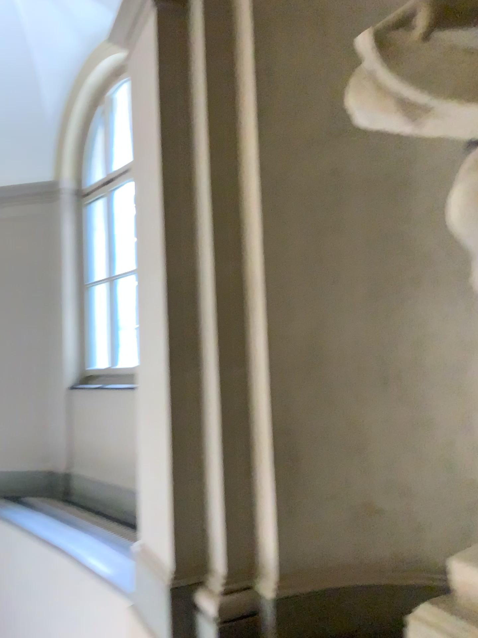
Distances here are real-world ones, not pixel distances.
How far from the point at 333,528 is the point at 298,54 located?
7.22ft

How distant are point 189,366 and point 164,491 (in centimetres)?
59

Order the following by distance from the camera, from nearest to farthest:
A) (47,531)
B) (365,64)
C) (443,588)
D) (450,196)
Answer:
(450,196)
(365,64)
(443,588)
(47,531)

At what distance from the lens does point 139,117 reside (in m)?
2.72

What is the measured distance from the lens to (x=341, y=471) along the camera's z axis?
2.40 m

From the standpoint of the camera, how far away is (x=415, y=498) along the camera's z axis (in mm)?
2363

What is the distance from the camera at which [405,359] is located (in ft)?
7.91

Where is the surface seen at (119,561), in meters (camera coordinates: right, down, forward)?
(-0.76, 1.54, 3.37)

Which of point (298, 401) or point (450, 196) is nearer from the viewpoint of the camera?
point (450, 196)

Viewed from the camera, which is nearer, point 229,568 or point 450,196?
point 450,196

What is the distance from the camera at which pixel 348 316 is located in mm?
2463

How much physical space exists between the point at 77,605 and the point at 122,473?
117 centimetres

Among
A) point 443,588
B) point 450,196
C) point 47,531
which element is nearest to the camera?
point 450,196

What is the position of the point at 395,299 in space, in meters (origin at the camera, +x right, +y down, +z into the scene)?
(0.71, -0.08, 2.44)

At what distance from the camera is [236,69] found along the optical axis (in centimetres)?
258

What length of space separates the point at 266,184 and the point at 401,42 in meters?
1.09

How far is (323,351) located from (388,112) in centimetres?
126

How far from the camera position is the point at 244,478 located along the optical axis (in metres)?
2.44

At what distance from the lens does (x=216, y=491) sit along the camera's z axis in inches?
95.9

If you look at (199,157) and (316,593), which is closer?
(316,593)

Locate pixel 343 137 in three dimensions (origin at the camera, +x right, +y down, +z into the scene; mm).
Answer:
(496, -861, 2549)

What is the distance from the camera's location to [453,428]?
91.7 inches

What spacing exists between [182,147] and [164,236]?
46cm
